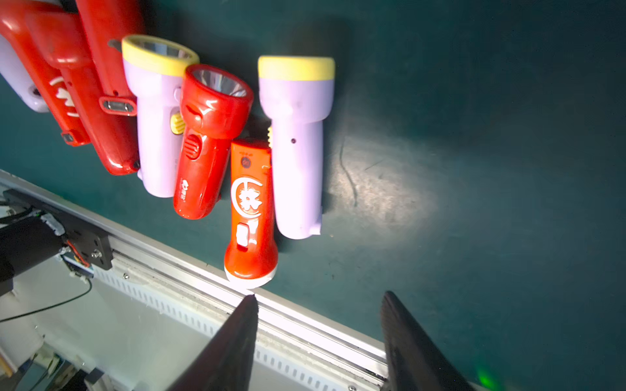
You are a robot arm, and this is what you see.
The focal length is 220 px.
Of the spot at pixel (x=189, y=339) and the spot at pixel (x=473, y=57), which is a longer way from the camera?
The spot at pixel (x=189, y=339) is further.

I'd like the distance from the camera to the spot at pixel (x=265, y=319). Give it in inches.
About 10.9 in.

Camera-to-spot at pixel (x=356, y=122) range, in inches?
I'd estimate 6.3 in.

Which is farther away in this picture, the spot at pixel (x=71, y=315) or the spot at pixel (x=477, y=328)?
The spot at pixel (x=71, y=315), by depth.

